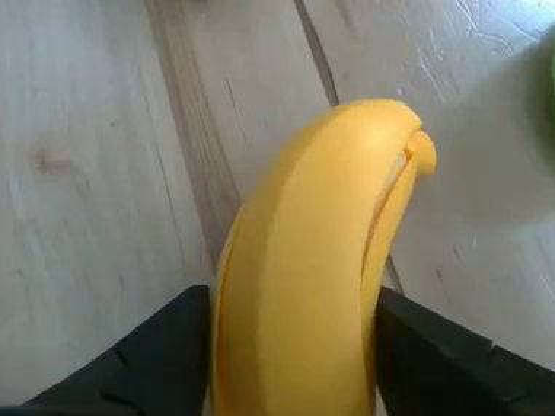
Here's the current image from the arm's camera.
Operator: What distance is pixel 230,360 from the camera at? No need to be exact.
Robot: 0.09 metres, roughly.
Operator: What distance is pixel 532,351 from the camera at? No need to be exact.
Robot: 0.13 metres, roughly.
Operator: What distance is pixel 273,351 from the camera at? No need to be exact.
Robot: 0.09 metres, roughly.
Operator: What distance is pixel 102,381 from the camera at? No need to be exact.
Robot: 0.06 metres, roughly.
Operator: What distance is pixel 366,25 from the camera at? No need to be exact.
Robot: 0.15 metres, roughly.
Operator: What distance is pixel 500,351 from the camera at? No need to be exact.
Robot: 0.08 metres, roughly.
